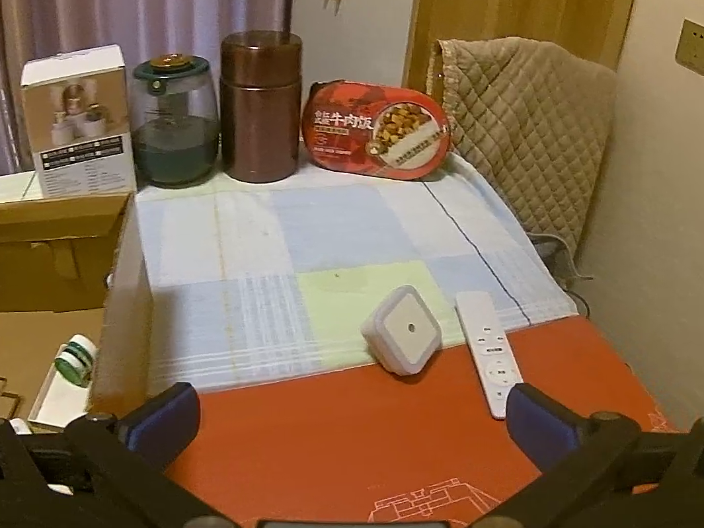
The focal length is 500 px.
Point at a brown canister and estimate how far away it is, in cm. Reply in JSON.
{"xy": [261, 106], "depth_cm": 60.7}
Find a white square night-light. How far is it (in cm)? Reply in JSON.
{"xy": [402, 328], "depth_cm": 41.5}
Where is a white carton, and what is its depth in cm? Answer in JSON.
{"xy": [80, 122], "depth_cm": 51.0}
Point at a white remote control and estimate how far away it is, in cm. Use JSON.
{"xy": [490, 353], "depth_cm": 43.7}
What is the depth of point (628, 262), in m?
0.965
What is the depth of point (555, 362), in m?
0.454
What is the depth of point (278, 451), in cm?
35.6
